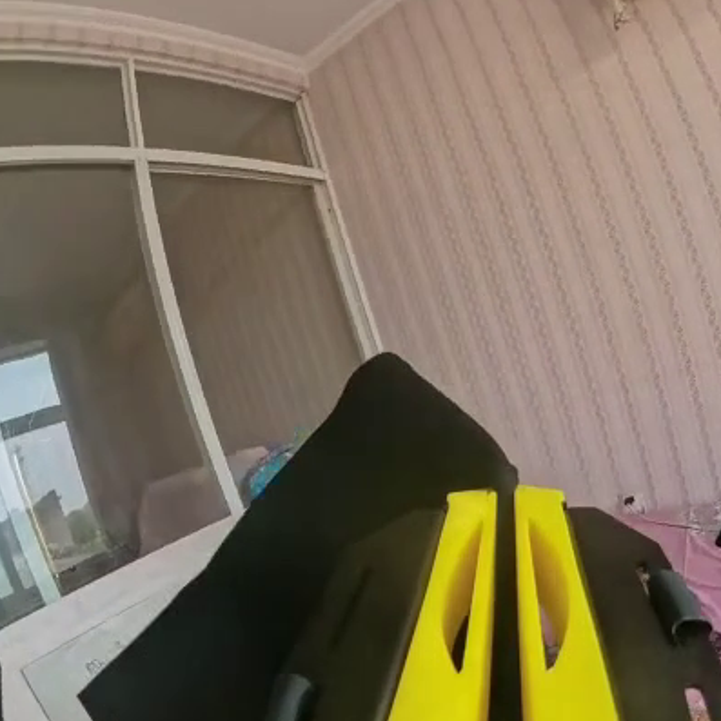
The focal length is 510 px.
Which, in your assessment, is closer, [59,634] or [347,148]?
[59,634]

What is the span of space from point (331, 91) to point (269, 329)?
47.82 inches

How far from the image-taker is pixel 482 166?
1.956m

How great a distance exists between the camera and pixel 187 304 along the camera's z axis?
1958 millimetres

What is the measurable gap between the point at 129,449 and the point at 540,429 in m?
1.503

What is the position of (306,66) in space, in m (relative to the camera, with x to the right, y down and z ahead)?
(-0.344, -1.491, 2.469)

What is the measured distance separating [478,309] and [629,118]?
92.9 centimetres

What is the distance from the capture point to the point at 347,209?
2418 millimetres

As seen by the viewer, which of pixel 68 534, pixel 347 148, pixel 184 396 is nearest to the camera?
pixel 68 534

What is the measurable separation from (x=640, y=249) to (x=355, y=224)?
1282mm

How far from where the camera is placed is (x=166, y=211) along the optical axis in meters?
1.968

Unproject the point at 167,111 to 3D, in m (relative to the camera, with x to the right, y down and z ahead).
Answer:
(-0.822, -1.029, 1.998)

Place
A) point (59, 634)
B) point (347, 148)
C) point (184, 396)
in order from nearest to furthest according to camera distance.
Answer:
point (59, 634)
point (184, 396)
point (347, 148)

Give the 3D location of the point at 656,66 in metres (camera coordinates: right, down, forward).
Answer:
(0.928, -1.098, 1.465)

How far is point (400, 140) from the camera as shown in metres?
2.189

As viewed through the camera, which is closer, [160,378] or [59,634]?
[59,634]

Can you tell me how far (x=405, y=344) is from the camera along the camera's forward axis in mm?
2269

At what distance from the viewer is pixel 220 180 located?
216.1 cm

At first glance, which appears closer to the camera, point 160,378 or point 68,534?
point 68,534

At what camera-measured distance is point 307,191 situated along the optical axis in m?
2.470

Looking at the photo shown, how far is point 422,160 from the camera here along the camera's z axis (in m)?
2.132

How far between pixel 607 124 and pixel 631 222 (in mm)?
376

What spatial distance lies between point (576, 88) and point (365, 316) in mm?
1303
